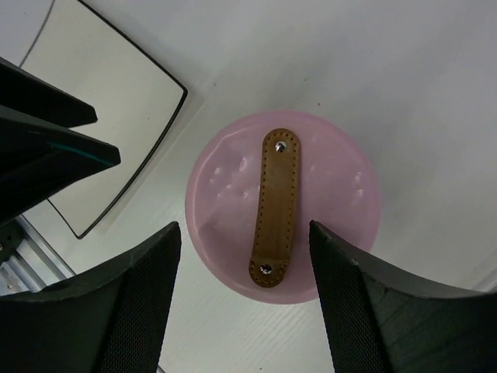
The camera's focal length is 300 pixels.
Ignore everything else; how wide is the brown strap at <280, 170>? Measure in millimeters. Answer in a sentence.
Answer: The brown strap at <280, 170> has a width of 18 millimeters.
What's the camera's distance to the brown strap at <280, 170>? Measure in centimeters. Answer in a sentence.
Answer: From the viewpoint of this photo, the brown strap at <280, 170> is 15.5 centimeters away.
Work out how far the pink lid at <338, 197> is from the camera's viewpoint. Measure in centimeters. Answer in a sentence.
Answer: From the lens, the pink lid at <338, 197> is about 15.2 centimeters away.
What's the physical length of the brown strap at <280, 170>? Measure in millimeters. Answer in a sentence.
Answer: The longest side of the brown strap at <280, 170> is approximately 82 millimeters.
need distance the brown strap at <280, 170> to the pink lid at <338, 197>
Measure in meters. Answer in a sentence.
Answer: The pink lid at <338, 197> lies at a distance from the brown strap at <280, 170> of about 0.032 meters.
